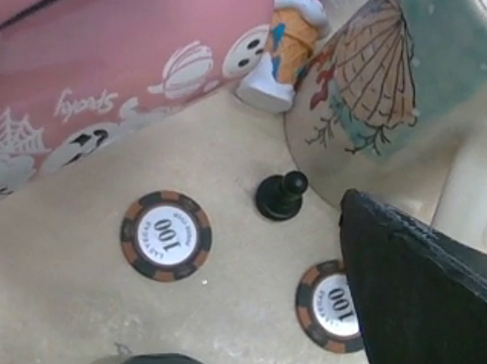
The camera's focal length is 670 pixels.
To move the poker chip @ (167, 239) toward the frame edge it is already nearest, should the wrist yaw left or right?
right
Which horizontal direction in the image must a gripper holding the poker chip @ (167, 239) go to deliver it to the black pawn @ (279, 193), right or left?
right
